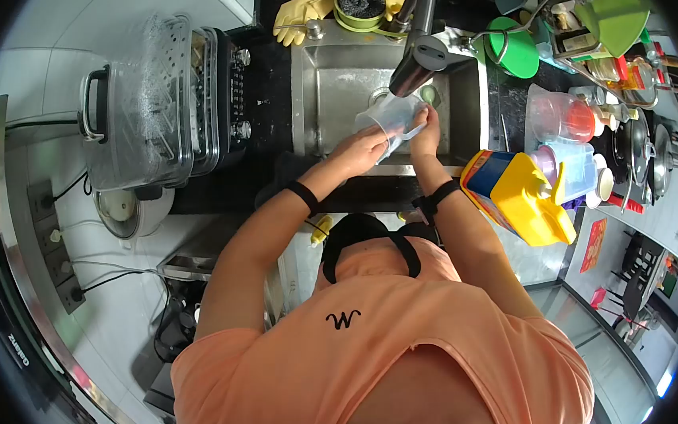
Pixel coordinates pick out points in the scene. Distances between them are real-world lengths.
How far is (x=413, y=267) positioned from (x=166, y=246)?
89.1 centimetres

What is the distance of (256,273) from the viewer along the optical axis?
0.327m

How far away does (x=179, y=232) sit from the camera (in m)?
0.899

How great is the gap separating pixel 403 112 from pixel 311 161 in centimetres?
24.5

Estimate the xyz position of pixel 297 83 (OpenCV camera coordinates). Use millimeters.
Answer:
(-97, -300, 508)

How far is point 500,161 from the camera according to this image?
40.6cm

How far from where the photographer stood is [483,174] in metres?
0.447

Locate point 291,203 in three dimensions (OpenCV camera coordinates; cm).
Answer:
(-7.7, -1.3, 39.4)

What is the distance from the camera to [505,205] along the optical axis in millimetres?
366

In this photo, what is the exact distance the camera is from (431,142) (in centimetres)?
44.8

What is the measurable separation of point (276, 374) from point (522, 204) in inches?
17.07

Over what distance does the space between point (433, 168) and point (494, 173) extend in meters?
0.138

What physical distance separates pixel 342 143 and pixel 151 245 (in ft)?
2.570

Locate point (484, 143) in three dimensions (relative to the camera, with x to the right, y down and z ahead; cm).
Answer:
(38.0, -17.7, 53.7)

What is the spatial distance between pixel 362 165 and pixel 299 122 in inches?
8.28

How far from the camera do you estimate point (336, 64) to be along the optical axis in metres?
0.658

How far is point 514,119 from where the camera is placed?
1.693 feet

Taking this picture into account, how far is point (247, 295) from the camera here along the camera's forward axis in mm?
297
